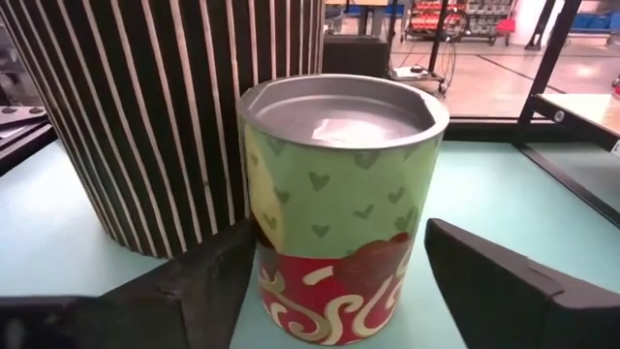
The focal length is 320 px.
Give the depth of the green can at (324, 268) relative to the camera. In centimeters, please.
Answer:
8.8 cm
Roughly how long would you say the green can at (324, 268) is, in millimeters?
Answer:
91 mm
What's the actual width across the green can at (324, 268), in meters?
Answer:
0.050 m
